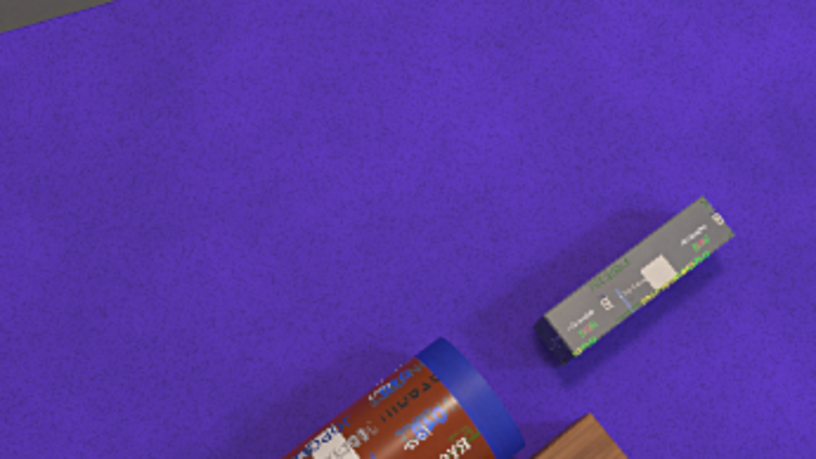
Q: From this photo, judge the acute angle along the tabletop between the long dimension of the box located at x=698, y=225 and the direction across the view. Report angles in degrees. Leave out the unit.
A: 37
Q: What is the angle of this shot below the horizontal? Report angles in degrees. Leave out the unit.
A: 77
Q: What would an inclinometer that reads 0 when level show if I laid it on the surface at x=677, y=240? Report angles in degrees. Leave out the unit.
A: 0
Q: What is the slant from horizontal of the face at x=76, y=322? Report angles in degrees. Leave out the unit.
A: 0
